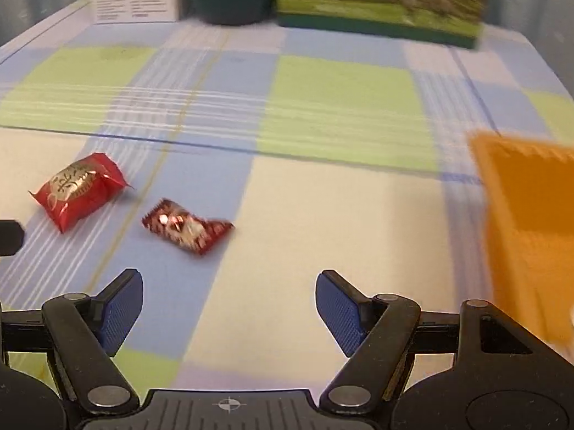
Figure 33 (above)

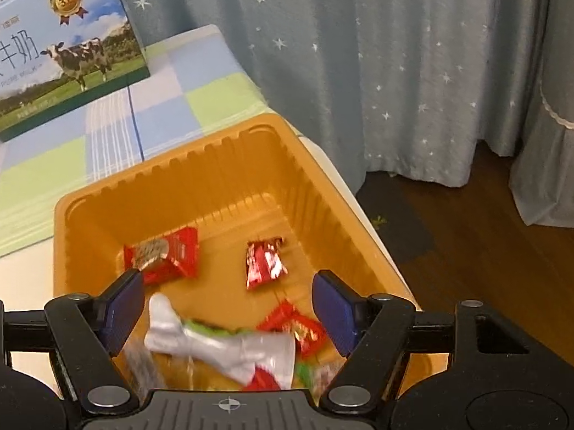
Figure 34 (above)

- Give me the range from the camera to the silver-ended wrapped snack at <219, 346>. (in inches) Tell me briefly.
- Depth: 9.9 inches.
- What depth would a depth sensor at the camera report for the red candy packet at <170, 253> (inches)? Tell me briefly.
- 12.5 inches.
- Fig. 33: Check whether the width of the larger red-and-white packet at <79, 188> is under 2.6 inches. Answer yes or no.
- yes
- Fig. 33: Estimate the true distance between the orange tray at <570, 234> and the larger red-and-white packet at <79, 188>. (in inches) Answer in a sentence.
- It's about 14.0 inches.
